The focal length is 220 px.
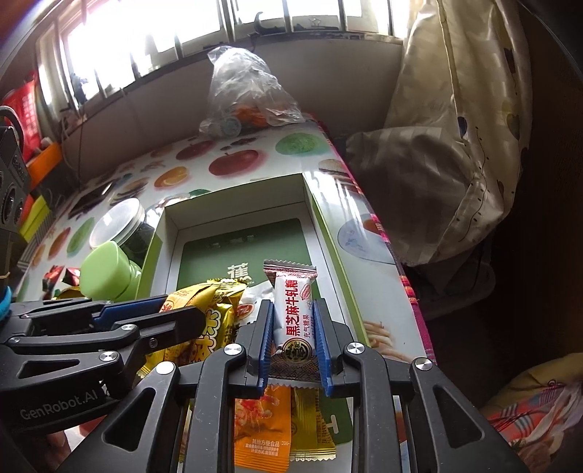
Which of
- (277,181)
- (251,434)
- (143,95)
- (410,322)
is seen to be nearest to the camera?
(251,434)

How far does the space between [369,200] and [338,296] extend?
16.42 inches

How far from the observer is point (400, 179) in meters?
0.436

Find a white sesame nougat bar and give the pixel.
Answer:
(293, 309)

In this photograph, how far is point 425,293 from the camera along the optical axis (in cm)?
47.4

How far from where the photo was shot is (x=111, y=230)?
160mm

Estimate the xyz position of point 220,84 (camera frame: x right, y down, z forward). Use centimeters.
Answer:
(-13.5, -31.5, 33.2)

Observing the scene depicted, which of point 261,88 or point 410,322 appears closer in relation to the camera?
point 410,322

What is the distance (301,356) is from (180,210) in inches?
7.35

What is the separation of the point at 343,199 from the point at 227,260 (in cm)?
13.2

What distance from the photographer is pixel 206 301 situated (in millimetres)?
128

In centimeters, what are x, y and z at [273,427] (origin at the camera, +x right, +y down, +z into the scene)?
(-0.9, 9.1, 8.7)

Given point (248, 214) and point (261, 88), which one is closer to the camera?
point (248, 214)

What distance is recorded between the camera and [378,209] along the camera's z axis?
0.494 m

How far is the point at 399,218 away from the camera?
460 mm

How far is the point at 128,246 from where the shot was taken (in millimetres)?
167

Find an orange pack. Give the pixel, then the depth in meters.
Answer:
(261,433), 0.086 meters

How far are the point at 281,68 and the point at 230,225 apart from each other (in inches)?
18.20

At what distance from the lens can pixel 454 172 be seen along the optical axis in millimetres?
360

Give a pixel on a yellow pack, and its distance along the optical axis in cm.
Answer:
(313, 433), 8.5 cm
